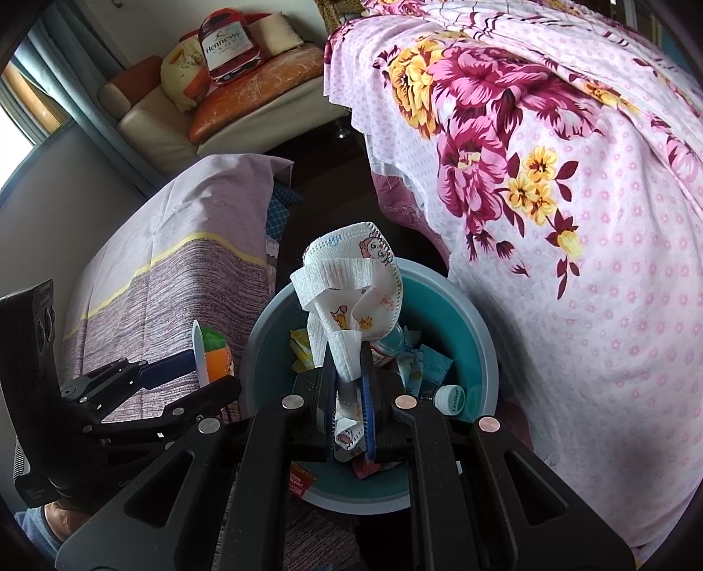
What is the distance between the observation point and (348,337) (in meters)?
0.115

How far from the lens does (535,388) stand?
7.35 inches

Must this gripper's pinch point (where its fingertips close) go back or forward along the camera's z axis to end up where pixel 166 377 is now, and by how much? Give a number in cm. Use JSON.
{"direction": "forward", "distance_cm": 3.4}

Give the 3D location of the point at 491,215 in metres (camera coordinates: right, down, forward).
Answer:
(0.113, -0.053, 0.184)

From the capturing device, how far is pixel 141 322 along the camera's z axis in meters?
0.258

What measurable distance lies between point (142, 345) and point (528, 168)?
1.301 feet

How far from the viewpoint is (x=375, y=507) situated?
155 mm

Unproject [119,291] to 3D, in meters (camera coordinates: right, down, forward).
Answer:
(-0.357, 0.012, 0.312)

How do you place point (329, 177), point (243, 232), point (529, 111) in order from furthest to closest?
point (329, 177) → point (243, 232) → point (529, 111)

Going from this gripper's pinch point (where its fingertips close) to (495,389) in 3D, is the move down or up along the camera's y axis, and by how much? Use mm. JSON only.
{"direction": "down", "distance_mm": 43}

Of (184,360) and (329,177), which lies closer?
(184,360)

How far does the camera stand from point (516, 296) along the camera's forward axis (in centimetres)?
19.5

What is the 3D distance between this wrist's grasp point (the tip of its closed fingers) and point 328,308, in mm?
26

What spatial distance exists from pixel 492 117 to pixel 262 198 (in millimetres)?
355

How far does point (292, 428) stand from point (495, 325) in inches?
9.18

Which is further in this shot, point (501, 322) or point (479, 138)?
point (501, 322)

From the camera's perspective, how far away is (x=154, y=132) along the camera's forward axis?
0.724 m

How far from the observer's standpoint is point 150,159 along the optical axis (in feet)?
2.623

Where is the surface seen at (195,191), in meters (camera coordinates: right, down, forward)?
(-0.214, -0.129, 0.322)

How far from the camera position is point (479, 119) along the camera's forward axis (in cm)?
16.2

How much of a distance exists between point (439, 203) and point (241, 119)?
924mm

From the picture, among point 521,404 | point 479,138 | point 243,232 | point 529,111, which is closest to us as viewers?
point 529,111

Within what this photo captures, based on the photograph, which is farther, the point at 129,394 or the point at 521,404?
the point at 521,404

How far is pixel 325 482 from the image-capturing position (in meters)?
0.198

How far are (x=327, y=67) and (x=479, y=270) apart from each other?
583 mm

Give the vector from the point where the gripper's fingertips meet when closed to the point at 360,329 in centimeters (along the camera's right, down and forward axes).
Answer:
(0.6, -1.4, 0.1)

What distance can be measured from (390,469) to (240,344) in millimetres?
216
